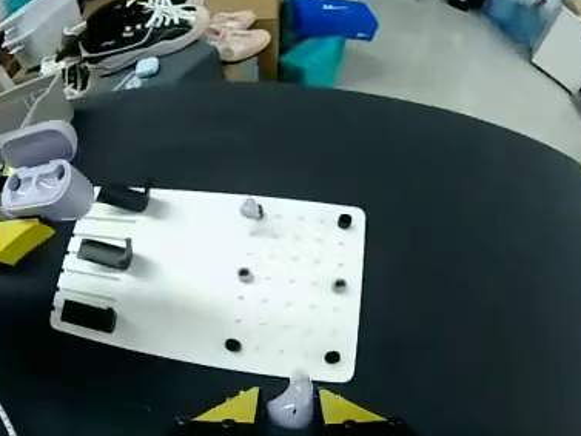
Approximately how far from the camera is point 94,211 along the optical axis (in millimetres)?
307

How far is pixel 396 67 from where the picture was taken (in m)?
1.613

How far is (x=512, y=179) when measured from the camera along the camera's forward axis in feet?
1.107

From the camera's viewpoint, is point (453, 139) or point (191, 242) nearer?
point (191, 242)

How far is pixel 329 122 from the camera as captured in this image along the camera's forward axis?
365mm

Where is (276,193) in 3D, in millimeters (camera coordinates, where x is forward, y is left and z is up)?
(320, 14, 24)

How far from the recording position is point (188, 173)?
13.12 inches

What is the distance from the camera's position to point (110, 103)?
1.312ft

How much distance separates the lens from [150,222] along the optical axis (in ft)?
0.982

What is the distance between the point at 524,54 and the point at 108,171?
2.878 metres

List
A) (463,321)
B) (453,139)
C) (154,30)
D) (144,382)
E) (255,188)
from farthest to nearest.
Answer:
(154,30)
(453,139)
(255,188)
(463,321)
(144,382)

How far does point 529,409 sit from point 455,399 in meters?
0.098

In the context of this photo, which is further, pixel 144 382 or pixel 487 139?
pixel 487 139

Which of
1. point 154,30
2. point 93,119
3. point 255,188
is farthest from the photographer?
point 154,30

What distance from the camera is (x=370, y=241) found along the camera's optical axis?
29.7 centimetres

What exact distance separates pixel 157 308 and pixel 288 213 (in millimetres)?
147

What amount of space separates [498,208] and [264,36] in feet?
2.398

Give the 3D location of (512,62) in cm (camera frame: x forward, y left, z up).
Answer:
(177.7, -158.7, 121.6)

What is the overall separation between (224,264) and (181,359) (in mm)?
92

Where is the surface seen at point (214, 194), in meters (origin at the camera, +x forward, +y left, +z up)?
(0.312, 0.073, 0.024)

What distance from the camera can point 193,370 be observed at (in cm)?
24.3

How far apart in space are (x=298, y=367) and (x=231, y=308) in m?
0.074
